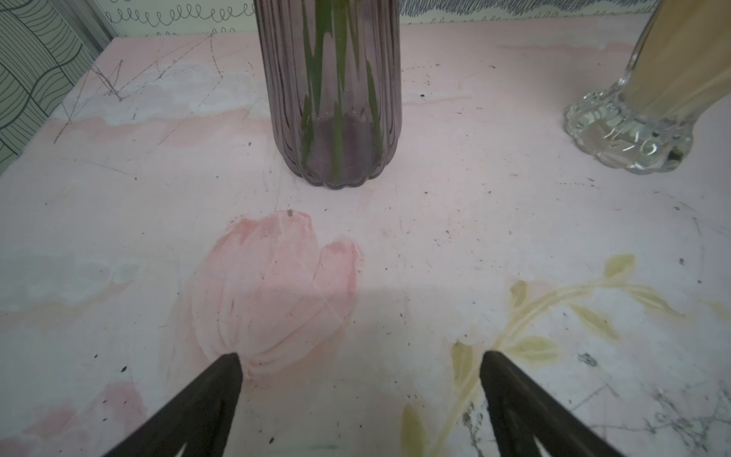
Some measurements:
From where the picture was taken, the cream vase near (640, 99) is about 19.4 centimeters away.
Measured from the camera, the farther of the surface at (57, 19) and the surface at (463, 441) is the surface at (57, 19).
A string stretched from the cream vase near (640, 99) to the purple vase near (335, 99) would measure 23.3 centimeters.
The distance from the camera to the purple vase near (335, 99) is 14.9 centimeters.
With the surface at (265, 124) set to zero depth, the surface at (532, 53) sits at 6.0 centimeters.
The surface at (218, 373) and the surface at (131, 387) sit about 10.8 centimeters from each other.
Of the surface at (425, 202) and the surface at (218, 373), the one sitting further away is the surface at (425, 202).
